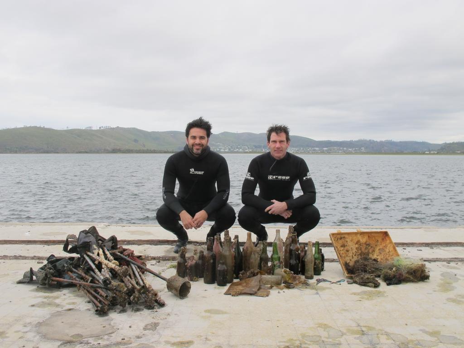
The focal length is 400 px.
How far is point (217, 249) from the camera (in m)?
5.227
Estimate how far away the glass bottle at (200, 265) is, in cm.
519.5
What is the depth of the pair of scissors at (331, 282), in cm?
498.4
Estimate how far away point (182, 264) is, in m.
5.121
